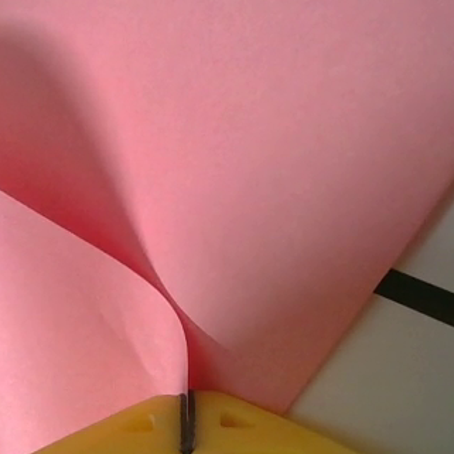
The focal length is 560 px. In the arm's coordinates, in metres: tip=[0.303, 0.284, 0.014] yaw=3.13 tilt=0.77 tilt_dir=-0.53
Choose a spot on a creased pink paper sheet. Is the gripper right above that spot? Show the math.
Creased pink paper sheet: pixel (210, 89)
Going straight down, the gripper lands at: (201, 418)
Error right in the picture: about 0.005 m
Error up in the picture: about 0.055 m
Picture right, in the arm's axes = (cos(yaw), sin(yaw)) = (cos(3.13), sin(3.13)) = (-1.000, 0.012)
Picture up, in the arm's axes = (-sin(yaw), cos(yaw)) = (-0.012, -1.000)
Move = error right * picture right + error up * picture up = 0.005 * (-1.000, 0.012) + 0.055 * (-0.012, -1.000) = (-0.006, -0.055) m
Target = tip + move = (0.303, 0.284) + (-0.006, -0.055) = (0.297, 0.229) m
Length of the move = sqrt((-0.006)^2 + (-0.055)^2) = 0.055 m
Lined up (within 0.02 m)? 0.055 >= 0.02, so no
